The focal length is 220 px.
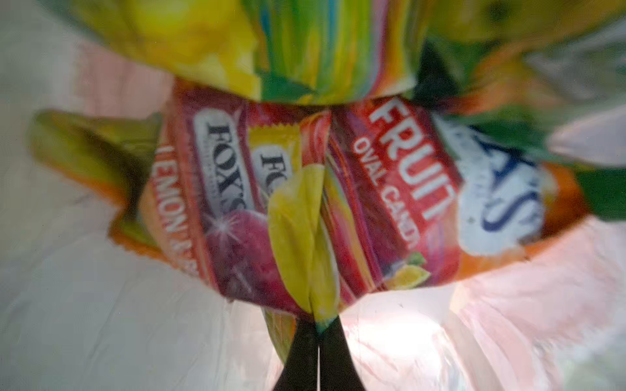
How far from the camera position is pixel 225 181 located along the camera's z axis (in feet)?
0.238

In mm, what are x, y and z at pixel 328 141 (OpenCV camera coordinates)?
(4, -13, 69)

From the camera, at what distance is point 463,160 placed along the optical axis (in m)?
0.064

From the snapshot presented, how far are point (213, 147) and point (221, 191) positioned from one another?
0.014 meters

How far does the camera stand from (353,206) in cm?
7.2

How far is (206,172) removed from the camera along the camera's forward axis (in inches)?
2.84

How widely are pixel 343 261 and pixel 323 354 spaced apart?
0.085 ft

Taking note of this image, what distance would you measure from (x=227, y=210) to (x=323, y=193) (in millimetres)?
34

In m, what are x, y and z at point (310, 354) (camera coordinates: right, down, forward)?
(-0.002, 0.046, 0.064)

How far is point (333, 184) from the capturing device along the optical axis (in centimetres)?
7.1

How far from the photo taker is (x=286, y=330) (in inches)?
3.36

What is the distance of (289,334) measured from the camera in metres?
0.084

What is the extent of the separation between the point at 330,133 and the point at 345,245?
0.035 meters

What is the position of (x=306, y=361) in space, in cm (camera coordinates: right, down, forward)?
(-0.3, 4.6, 6.1)

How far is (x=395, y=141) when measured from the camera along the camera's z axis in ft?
0.218

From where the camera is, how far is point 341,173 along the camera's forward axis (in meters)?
0.071

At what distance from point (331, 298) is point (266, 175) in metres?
0.045
